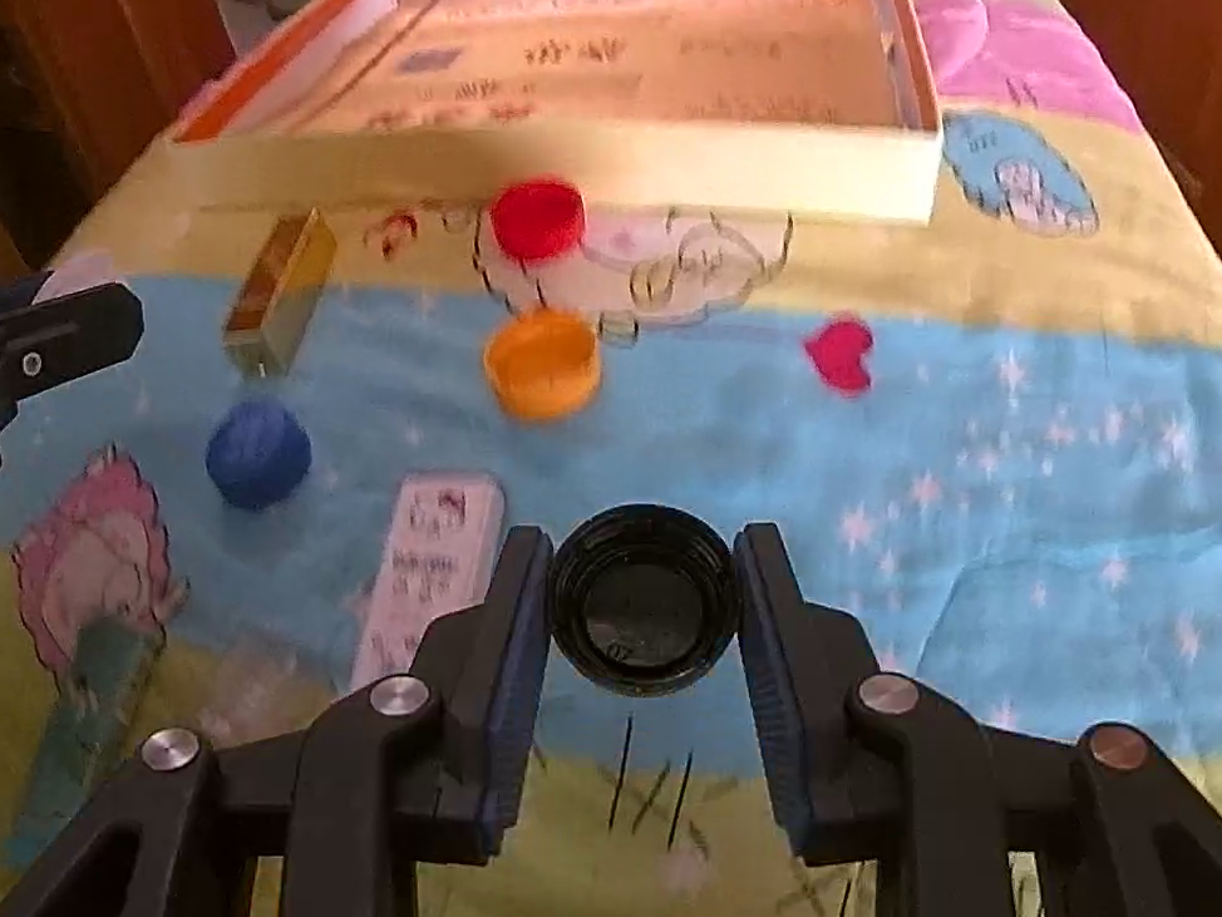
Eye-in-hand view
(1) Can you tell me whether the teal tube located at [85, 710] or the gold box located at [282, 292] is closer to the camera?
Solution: The teal tube sits closer.
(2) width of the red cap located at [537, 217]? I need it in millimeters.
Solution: Maybe 31 millimeters.
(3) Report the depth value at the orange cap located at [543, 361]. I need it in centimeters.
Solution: 20.4 centimeters from the camera.
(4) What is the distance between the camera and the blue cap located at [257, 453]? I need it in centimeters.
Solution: Looks like 18.6 centimeters.
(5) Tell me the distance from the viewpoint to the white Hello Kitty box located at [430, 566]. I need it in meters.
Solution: I'd estimate 0.163 meters.
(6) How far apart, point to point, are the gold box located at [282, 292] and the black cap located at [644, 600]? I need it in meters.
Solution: Around 0.171 meters.
